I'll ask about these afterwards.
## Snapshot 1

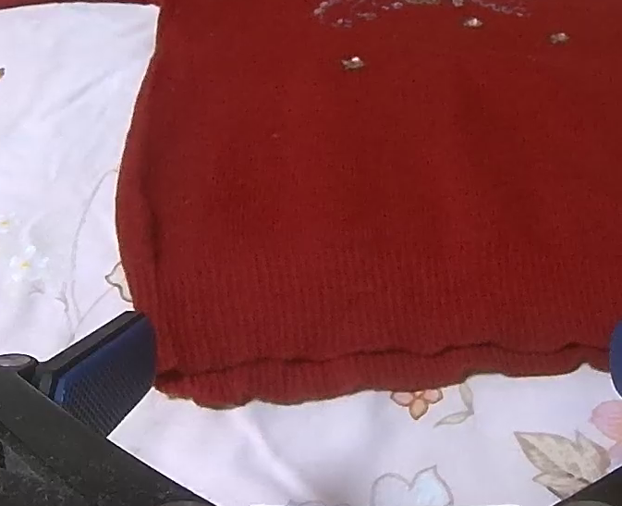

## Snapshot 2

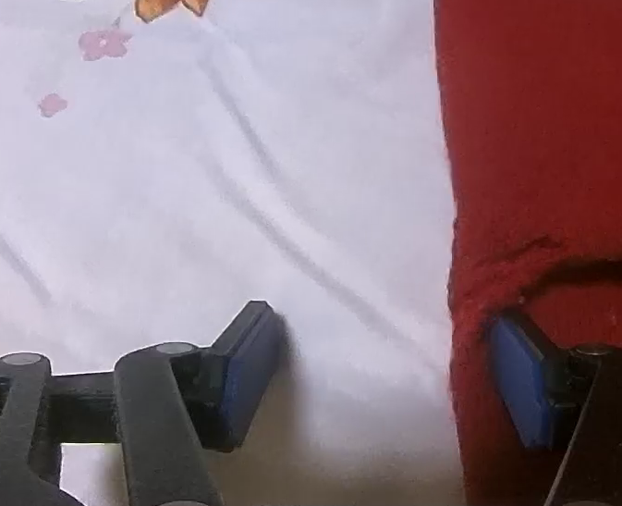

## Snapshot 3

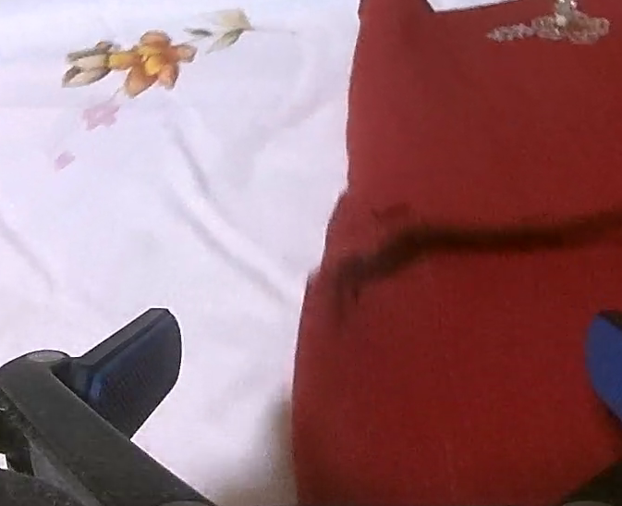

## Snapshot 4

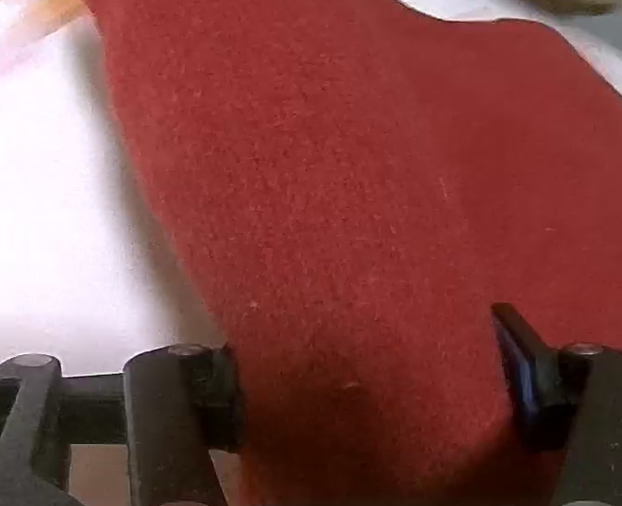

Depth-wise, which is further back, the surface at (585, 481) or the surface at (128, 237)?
the surface at (128, 237)
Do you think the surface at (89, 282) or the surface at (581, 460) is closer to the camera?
the surface at (581, 460)
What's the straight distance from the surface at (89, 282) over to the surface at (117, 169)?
49mm
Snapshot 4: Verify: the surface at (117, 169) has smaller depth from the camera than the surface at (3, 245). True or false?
false
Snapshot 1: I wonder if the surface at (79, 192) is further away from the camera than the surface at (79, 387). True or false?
true
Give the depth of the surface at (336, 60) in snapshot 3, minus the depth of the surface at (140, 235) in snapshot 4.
88mm
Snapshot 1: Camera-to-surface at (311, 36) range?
477mm
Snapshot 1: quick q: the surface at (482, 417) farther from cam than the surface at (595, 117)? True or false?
false
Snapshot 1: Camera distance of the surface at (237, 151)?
393mm
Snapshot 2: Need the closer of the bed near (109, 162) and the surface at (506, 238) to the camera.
the surface at (506, 238)
